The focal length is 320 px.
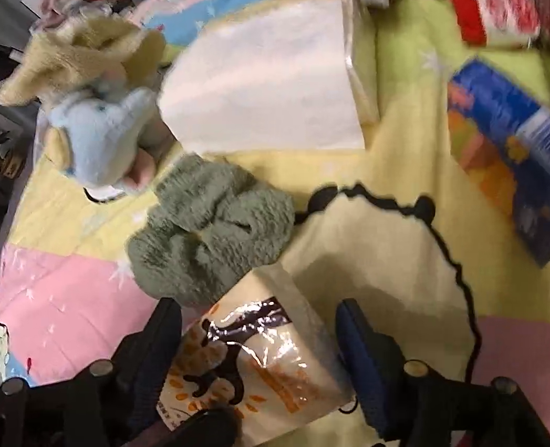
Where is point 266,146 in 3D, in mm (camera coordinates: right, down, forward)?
(-5, -43, 178)

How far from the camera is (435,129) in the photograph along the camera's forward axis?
0.471 ft

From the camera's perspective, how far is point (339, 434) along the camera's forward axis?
0.351ft

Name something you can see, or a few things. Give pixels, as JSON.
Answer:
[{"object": "cartoon-print quilt", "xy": [549, 380]}]

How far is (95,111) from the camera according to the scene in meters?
0.18

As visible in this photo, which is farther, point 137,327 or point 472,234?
point 137,327

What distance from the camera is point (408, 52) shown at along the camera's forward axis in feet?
0.55

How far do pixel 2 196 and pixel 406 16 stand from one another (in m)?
2.32

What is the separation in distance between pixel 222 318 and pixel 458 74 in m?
0.12

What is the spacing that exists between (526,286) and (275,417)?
108 millimetres

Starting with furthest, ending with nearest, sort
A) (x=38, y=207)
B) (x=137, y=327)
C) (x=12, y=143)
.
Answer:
(x=12, y=143)
(x=38, y=207)
(x=137, y=327)

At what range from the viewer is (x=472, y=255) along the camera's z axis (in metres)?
0.12

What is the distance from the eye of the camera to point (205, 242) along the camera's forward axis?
5.92 inches

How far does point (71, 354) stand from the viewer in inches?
7.61

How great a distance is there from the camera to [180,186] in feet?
0.53

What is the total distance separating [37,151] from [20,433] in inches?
26.24

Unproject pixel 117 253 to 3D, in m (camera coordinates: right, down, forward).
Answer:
(-0.115, 0.022, 0.216)

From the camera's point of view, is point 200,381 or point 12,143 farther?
point 12,143
